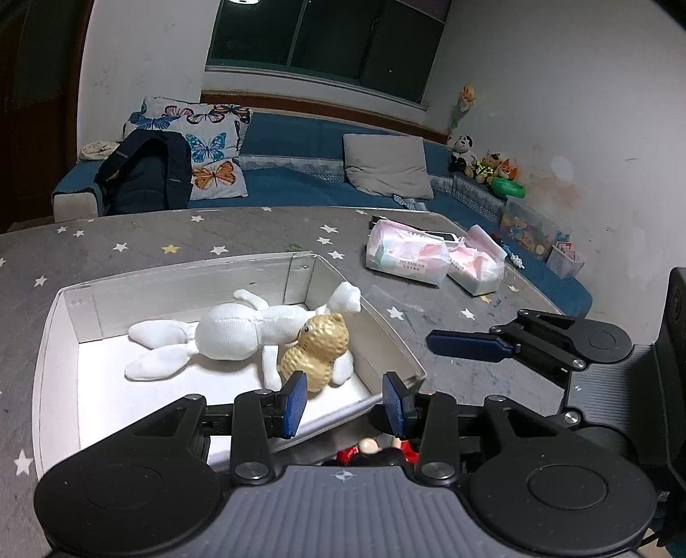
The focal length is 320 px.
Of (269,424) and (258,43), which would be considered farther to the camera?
(258,43)

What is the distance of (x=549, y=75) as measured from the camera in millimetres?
1511

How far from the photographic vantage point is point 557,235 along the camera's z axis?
5.218 ft

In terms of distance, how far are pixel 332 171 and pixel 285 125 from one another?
426mm

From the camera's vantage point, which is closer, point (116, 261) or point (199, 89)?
point (116, 261)

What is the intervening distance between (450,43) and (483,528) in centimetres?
337.0

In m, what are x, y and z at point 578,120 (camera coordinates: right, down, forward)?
(1.566, -1.216, 1.453)

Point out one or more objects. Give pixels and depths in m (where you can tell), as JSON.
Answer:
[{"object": "white plush rabbit", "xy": [240, 335], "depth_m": 0.261}, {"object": "tan peanut toy", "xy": [320, 348], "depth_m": 0.256}, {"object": "white open box", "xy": [64, 344]}]

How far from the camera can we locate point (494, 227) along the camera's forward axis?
1.893 meters

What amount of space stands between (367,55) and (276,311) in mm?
2877

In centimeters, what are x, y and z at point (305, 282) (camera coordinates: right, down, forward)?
(-4.6, -2.2, 36.3)

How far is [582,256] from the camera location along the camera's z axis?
1657 mm

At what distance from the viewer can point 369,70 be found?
2270 mm

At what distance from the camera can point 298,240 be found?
510 mm

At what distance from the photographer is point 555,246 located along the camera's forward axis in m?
1.592

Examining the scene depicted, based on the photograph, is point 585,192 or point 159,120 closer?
point 159,120

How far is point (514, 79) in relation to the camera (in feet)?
5.778

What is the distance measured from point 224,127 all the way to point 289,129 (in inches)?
18.10
